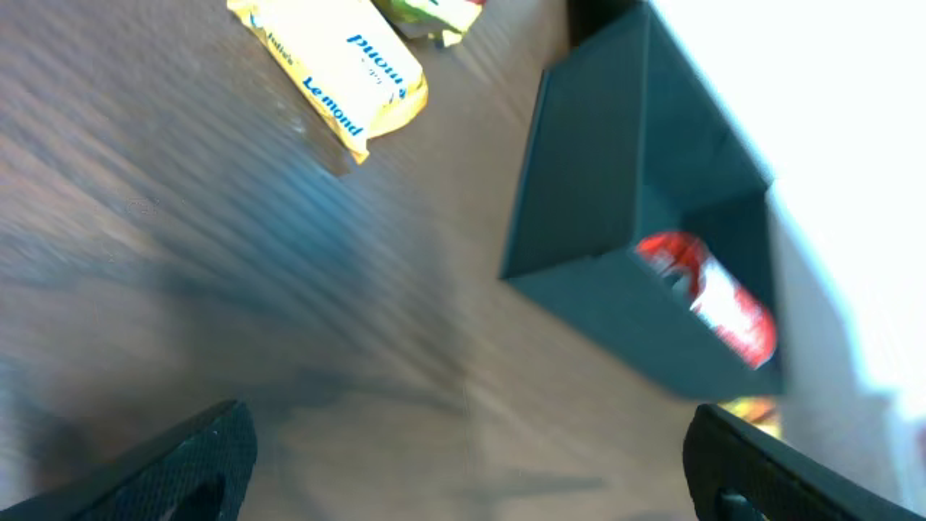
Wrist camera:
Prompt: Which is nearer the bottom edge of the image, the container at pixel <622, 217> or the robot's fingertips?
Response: the robot's fingertips

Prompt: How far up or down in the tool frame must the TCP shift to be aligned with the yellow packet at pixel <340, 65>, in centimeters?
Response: 5.9 cm up

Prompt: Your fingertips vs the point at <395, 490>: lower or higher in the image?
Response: higher

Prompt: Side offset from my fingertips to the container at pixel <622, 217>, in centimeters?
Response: 7.1 cm to the right

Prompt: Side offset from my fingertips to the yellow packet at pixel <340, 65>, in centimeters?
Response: 5.1 cm to the left

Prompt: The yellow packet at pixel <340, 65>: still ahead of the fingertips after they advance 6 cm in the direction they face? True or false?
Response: true

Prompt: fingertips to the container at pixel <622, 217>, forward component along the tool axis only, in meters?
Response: 0.128 m

